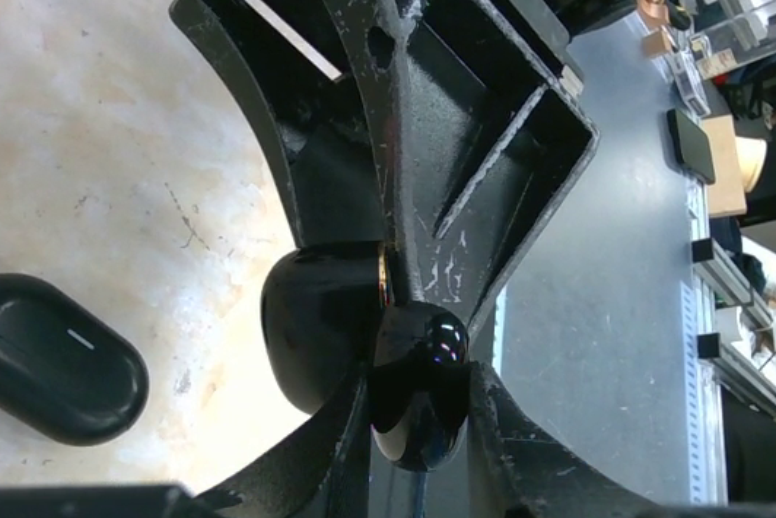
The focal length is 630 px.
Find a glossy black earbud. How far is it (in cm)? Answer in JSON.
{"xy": [419, 377], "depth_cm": 12.7}
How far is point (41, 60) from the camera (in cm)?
23.2
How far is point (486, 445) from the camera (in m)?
0.106
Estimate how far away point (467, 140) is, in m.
0.164
